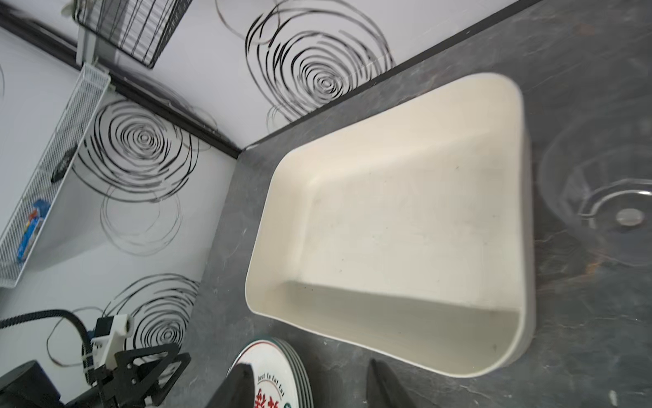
Prompt: Tell me which of the spot at pixel 137,196 and the spot at pixel 239,21 is more distant from the lens.
Response: spot at pixel 137,196

Prompt: How far from the camera would you say the spot at pixel 294,188 is? (in millimeters) Digits only.
Response: 496

Prompt: How far do you reckon the spot at pixel 535,269 is from the spot at pixel 50,344? (in millimeters) Digits only.
Response: 885

Prompt: Looking at this photo, is the spot at pixel 535,269 farther from the camera than the spot at pixel 237,322?
Response: no

Prompt: distance from camera to the spot at pixel 496,228? (in millimeters) Digits only.
Response: 286

Prompt: How far is the spot at pixel 50,344 from me, looking through this camera? (in millimeters) Digits only.
Response: 560

